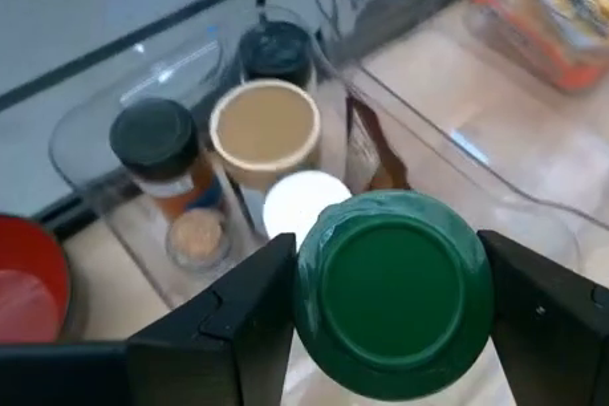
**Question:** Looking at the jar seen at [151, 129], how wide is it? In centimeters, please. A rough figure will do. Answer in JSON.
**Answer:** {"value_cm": 4}

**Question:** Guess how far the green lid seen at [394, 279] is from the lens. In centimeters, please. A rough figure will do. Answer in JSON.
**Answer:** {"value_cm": 9}

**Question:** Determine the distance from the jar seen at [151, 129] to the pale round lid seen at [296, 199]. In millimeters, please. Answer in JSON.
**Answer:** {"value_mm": 86}

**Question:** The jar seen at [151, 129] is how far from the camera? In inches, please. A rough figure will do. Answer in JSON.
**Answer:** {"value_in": 9}

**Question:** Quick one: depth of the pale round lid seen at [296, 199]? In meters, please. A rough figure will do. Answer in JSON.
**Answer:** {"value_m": 0.22}

